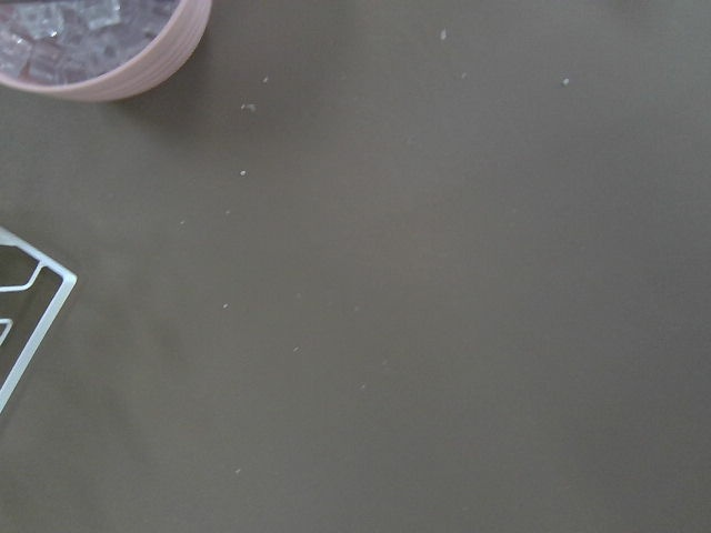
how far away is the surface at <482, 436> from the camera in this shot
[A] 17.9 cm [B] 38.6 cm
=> [B]
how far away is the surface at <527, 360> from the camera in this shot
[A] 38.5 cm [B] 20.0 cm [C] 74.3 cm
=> [A]
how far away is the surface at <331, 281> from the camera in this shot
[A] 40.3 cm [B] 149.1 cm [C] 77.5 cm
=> [A]
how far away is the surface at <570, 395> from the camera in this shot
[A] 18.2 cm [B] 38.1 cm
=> [B]
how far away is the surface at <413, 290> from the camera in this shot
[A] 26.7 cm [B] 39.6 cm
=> [B]
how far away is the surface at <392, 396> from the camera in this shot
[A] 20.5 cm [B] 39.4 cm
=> [B]
